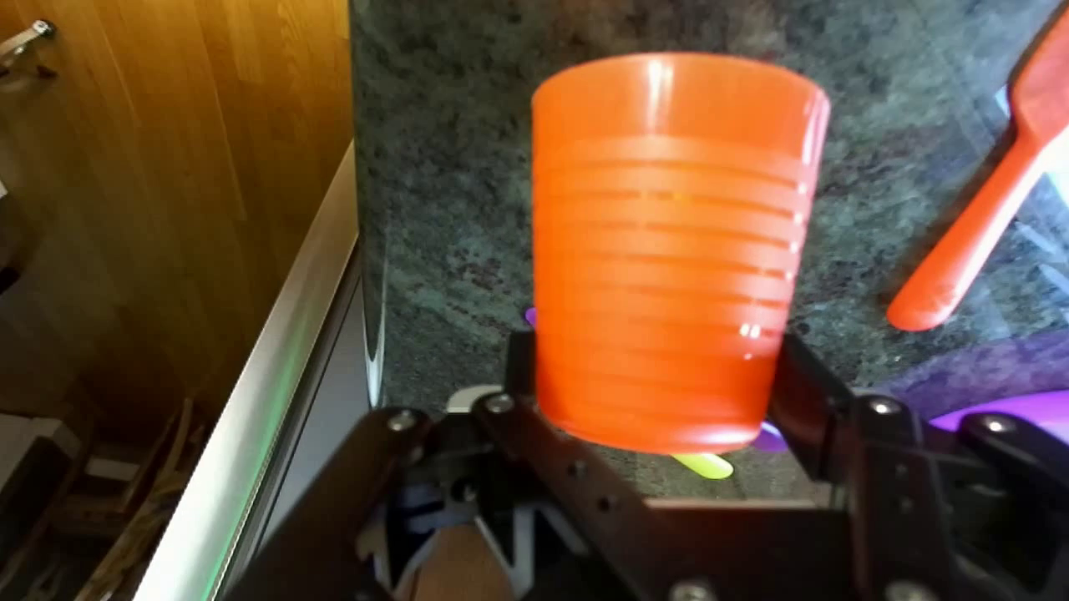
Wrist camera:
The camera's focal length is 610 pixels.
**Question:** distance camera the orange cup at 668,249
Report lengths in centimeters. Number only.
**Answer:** 12.7

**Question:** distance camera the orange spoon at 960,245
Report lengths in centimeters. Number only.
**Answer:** 21.5

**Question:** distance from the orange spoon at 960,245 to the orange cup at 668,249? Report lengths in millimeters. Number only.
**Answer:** 150

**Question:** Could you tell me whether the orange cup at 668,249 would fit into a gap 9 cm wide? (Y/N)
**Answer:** Y.

